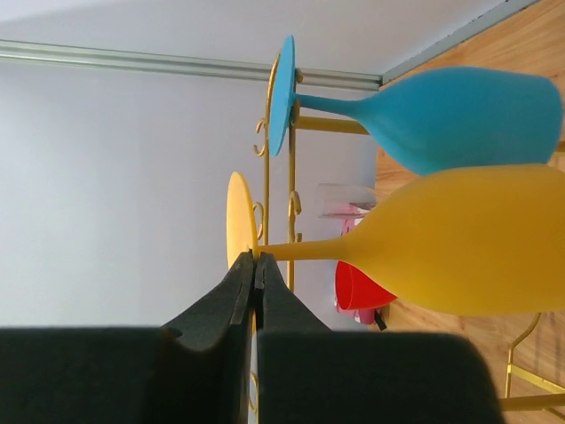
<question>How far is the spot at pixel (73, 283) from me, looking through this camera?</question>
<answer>Somewhere near 81.1 cm.</answer>
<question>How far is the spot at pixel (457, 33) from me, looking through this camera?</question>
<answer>Somewhere near 60.5 cm.</answer>
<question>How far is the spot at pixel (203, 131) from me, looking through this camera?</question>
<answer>Somewhere near 84.4 cm.</answer>
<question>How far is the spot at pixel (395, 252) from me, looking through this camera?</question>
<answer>Somewhere near 14.3 cm.</answer>
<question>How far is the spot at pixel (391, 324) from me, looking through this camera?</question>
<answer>Somewhere near 78.5 cm.</answer>
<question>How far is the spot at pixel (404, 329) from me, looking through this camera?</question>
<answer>Somewhere near 73.2 cm.</answer>
